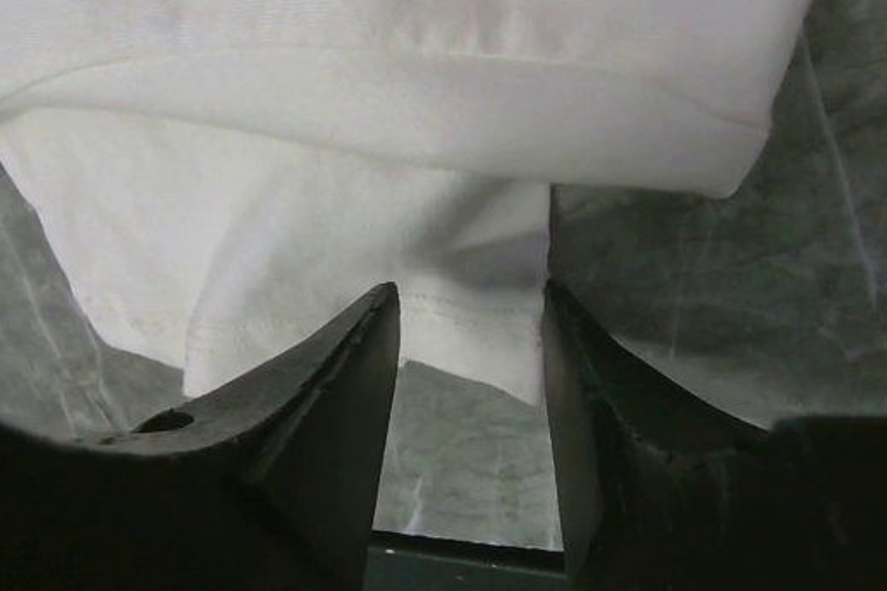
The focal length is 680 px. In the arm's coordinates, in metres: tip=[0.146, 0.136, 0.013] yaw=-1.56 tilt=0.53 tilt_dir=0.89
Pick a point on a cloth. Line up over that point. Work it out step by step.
Cloth: pixel (382, 9)
Spot straight below the gripper: (480, 289)
Gap right in the image ≈ -0.011 m
Gap up in the image ≈ 0.065 m
Image right, in the arm's axes = (cos(yaw), sin(yaw)) = (cos(-1.56), sin(-1.56)) = (0.011, -1.000)
Image up, in the arm's axes = (-sin(yaw), cos(yaw)) = (1.000, 0.011)
Move = gap right × image right + gap up × image up = -0.011 × (0.011, -1.000) + 0.065 × (1.000, 0.011) = (0.065, 0.012) m
Goal = tip + move = (0.146, 0.136) + (0.065, 0.012) = (0.211, 0.148) m
Length of the move = √(0.065² + 0.012²) = 0.066 m
Lined up before moving (within 0.02 m)? 0.066 ≥ 0.02, so no
